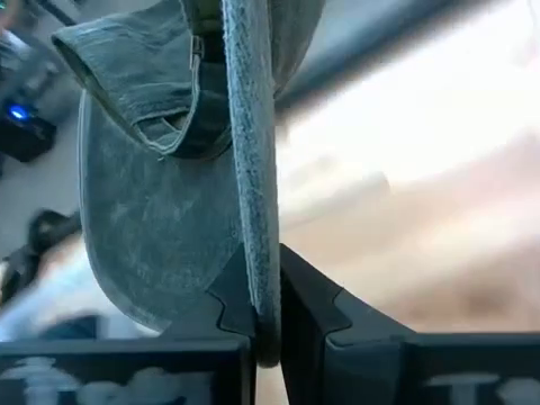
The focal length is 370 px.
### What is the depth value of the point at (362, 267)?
Around 275 mm.

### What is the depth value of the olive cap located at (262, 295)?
Around 73 mm.

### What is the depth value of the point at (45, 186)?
Around 2768 mm.

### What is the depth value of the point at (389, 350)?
Around 43 mm.

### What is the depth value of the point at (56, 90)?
Around 3040 mm.

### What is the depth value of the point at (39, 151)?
Around 3033 mm.

